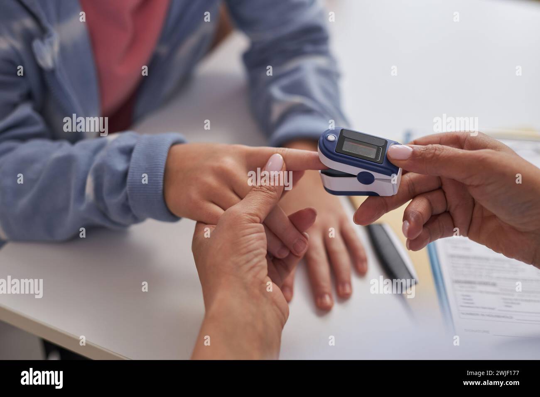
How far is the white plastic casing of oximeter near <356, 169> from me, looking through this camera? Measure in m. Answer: Maybe 0.408 metres.
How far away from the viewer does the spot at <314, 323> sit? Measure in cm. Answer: 42.1 centimetres or so.
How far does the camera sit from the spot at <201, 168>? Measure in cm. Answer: Approximately 42.9 centimetres.
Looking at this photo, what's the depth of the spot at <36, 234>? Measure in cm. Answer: Depth: 45.1 centimetres.
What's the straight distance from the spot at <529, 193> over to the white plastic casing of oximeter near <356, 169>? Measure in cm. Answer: ~10.3 centimetres
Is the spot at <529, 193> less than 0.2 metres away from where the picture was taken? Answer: no
